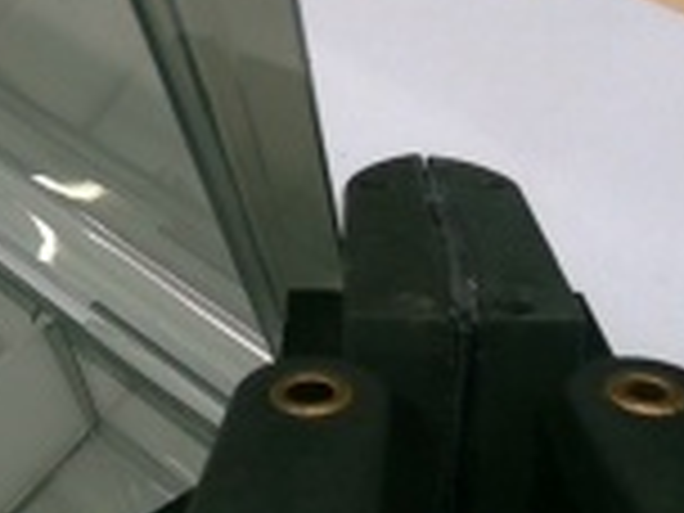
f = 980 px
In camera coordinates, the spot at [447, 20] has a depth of 25.8 cm.
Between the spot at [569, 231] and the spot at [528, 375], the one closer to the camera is the spot at [528, 375].
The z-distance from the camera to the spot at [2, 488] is 17.0 cm.
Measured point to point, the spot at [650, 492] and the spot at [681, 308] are 15.7 cm apart.
